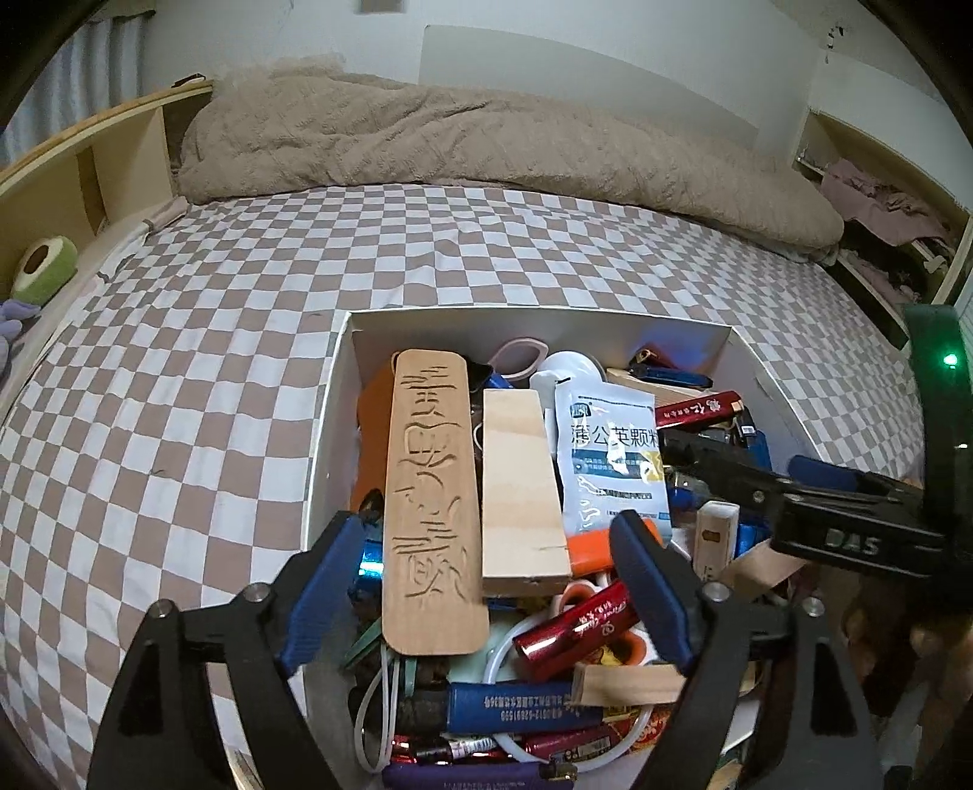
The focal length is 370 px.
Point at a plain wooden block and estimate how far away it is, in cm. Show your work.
Pixel: (523, 487)
Edges: (482, 493), (557, 492)
Apparent size = sqrt((557 - 482)^2 + (493 - 492)^2) = 75 px
Real size: about 3.2 cm
Distance = focal length * real size / apparent size = 370 * 3.2 / 75 = 15.8 cm
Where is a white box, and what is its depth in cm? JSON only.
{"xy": [536, 319], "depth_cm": 24.0}
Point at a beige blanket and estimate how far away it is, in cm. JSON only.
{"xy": [487, 146], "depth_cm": 63.4}
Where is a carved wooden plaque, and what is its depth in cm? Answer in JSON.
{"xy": [432, 505], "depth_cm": 15.9}
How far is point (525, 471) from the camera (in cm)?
16.3
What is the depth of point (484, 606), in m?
0.134
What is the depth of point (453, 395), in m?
0.203
